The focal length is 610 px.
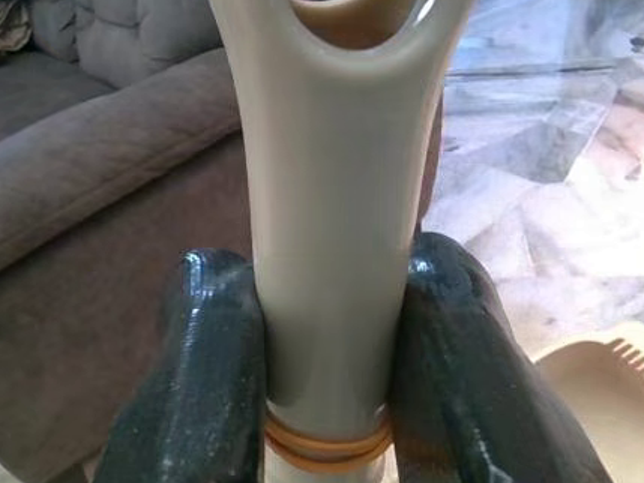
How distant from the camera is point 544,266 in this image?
1190mm

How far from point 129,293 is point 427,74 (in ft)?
2.621

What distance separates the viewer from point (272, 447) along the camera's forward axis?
3.64 inches

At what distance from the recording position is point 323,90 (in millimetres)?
62

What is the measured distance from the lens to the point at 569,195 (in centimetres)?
134.1

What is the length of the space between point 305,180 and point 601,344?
45.1 cm

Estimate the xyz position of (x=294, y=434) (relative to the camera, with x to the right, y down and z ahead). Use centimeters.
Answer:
(-0.4, 2.9, 9.1)

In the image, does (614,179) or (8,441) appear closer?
(8,441)

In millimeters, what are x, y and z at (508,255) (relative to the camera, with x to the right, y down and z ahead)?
(363, 27, 1229)

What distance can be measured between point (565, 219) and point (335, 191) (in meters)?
1.309

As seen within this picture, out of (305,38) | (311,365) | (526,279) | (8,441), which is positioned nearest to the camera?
(305,38)

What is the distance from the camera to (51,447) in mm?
834

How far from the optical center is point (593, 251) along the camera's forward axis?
119.8 centimetres

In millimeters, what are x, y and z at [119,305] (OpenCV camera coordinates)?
(-274, 85, 808)

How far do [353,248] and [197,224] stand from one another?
0.788 m

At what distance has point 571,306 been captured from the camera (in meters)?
1.100

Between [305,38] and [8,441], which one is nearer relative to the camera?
[305,38]

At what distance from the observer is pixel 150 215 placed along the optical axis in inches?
31.28

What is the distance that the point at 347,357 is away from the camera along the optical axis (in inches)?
3.25

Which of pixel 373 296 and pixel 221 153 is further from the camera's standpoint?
pixel 221 153

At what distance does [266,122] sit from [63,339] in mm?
796

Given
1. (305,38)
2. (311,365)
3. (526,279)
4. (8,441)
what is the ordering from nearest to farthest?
(305,38), (311,365), (8,441), (526,279)

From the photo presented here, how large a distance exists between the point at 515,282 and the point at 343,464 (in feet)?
3.699
